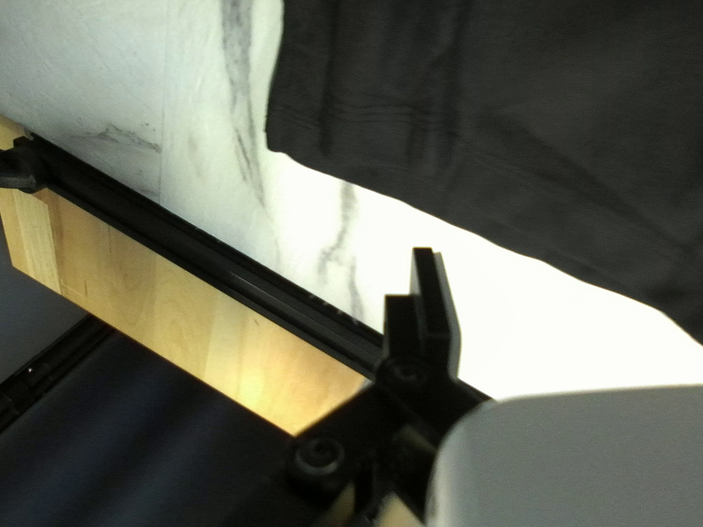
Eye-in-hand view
Tell me how much more distant the point at (635, 37) is than the point at (599, 410).
0.090m behind.
Find out if the point at (84, 11) is farther than 0.6m from the camera
(Y/N)
N.
how far away is the point at (124, 451) from the point at (84, 11)
My estimate is 0.485m.
How distant is the point at (635, 37) from the point at (203, 257)?
roughly 0.226m
What's the straight distance from the point at (327, 449) over to the point at (437, 353)?
Straight line: 0.029m.
